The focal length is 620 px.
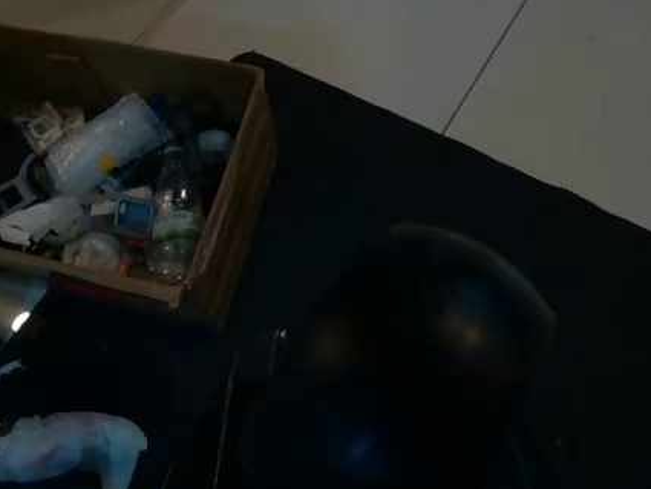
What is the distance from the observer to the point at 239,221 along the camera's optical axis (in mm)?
653

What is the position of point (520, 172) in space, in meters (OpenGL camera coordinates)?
(0.226, 0.084, -0.736)

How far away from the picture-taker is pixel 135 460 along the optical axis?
0.616m

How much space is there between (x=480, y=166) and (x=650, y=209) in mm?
188

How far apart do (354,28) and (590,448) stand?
0.583 m

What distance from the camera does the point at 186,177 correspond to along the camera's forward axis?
0.656 metres

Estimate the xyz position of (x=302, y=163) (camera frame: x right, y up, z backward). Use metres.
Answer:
(-0.030, 0.099, -0.753)

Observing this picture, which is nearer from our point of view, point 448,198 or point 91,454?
point 91,454

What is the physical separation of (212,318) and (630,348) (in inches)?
16.72

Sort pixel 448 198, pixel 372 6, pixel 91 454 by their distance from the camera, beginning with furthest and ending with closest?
pixel 372 6 > pixel 448 198 > pixel 91 454

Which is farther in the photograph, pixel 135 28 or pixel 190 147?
pixel 135 28

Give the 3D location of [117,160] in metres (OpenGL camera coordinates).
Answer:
(-0.228, 0.091, -0.657)

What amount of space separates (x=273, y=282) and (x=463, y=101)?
333mm

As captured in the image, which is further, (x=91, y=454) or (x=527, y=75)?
(x=527, y=75)

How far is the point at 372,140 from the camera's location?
0.764 m

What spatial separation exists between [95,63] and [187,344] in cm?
33.6

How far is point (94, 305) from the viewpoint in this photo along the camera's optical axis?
0.696 metres

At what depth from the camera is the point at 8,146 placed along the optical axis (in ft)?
2.406

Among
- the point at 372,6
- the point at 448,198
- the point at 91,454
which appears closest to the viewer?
the point at 91,454

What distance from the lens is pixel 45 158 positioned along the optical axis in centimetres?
66.6

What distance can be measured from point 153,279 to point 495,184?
15.87 inches

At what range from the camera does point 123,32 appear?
0.864 metres

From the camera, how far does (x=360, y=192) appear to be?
0.732 metres
